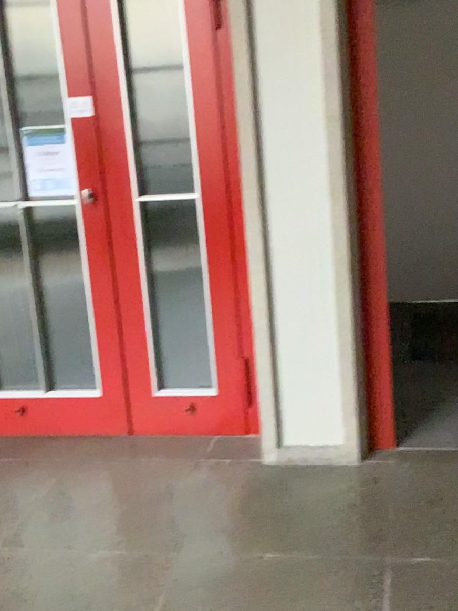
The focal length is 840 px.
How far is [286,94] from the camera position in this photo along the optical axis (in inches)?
120

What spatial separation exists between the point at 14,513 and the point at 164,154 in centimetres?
152

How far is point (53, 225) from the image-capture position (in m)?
3.68

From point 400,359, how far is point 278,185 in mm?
1709

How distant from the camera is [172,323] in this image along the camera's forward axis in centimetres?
375

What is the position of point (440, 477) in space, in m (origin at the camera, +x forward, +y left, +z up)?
(3.19, -0.80, -0.65)

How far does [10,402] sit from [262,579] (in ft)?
5.63

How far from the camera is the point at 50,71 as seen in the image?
3.45 metres

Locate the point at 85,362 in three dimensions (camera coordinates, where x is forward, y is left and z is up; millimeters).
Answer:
(3789, 636, -253)

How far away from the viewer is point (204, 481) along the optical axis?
3.35 metres

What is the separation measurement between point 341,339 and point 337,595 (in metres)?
1.07

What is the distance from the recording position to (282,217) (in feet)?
10.4

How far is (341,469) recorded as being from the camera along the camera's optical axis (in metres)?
3.34

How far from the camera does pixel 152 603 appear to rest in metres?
2.58

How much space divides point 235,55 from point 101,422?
1.74 meters

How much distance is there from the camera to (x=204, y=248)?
3479 millimetres

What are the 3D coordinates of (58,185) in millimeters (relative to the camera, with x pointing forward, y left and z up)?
(3596, 730, 513)
